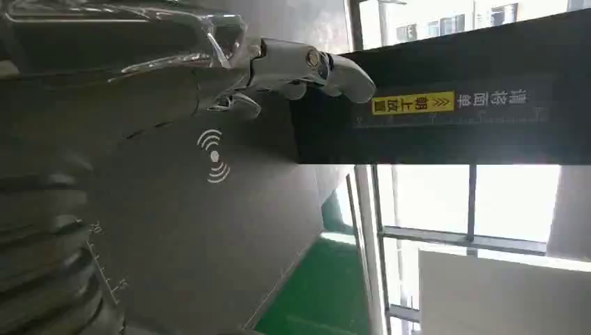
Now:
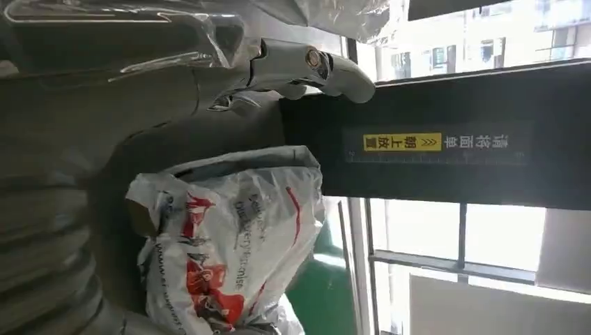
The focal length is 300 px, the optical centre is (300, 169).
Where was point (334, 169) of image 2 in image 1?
[343, 135]
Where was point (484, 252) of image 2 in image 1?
[494, 225]
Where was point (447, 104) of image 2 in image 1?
[459, 60]
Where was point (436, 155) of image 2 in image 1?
[449, 115]
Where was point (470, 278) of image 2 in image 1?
[479, 251]
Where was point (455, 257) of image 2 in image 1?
[464, 230]
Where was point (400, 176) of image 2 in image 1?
[410, 140]
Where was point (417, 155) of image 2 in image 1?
[428, 116]
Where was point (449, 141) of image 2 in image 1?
[462, 99]
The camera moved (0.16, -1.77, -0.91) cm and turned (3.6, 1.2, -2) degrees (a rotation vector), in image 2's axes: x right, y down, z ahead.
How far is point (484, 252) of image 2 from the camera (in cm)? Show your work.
Match in image 1: (494, 225)
Lens distortion: small
With the camera's turn undone = (494, 225) rotated by (-3.6, -1.2, 2) degrees = (486, 251)
Disparity in x = 486 - 484 = 2 px, too small to triangulate
Estimated depth ≈ 281.4 cm
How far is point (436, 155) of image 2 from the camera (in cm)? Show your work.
Match in image 1: (449, 115)
Lens distortion: small
With the camera's turn undone = (449, 115) rotated by (-3.6, -1.2, 2) degrees = (441, 140)
Disparity in y = 140 - 155 = -15 px
Pixels from centre = 140 - 169 = -29 px
Depth = (focal length · move down - pixels from centre · move ahead) / disparity = (300 · (-1.77) - (-29) · (-0.91)) / (-15) = (-531 - 26.39) / (-15) = -557.39 / (-15) = 37.2 cm
